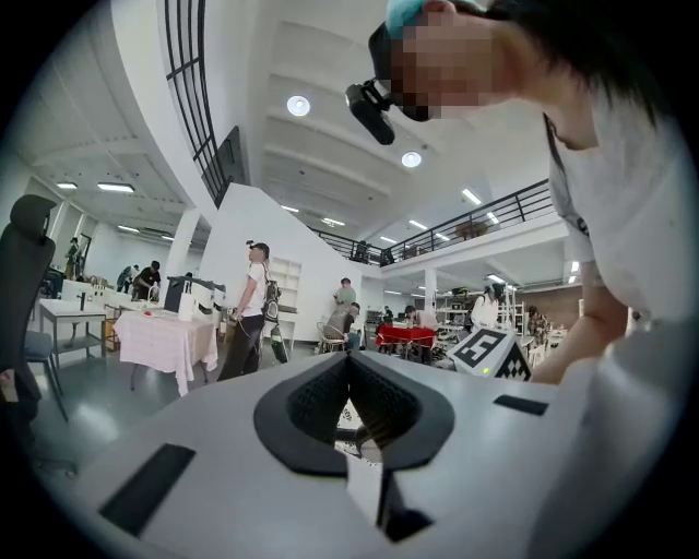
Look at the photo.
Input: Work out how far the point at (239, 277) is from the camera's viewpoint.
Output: Approximately 3067 millimetres.
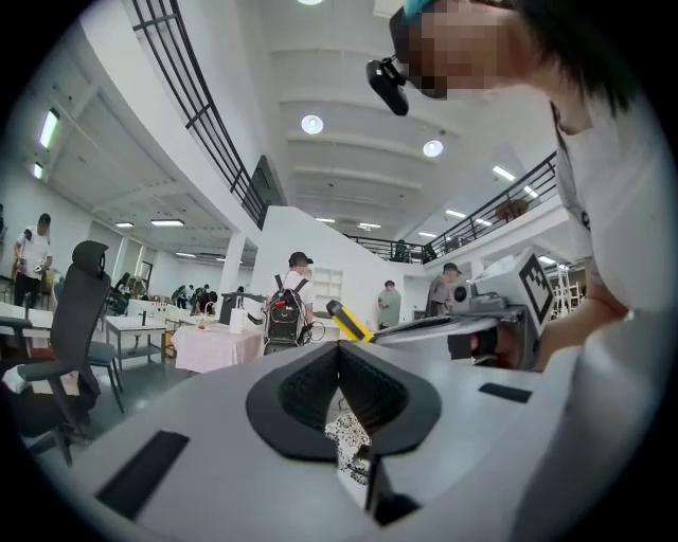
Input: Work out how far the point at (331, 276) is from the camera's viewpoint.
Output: Approximately 3797 millimetres.
